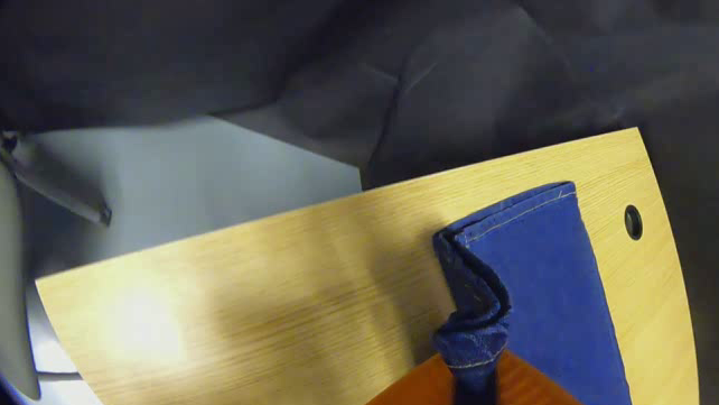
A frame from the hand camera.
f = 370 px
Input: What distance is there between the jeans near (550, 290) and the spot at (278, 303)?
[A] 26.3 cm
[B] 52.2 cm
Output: [A] 26.3 cm
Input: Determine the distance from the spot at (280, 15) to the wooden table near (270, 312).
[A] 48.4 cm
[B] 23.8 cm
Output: [A] 48.4 cm
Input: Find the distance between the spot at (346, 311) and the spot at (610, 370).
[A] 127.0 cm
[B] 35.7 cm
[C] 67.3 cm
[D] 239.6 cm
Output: [B] 35.7 cm
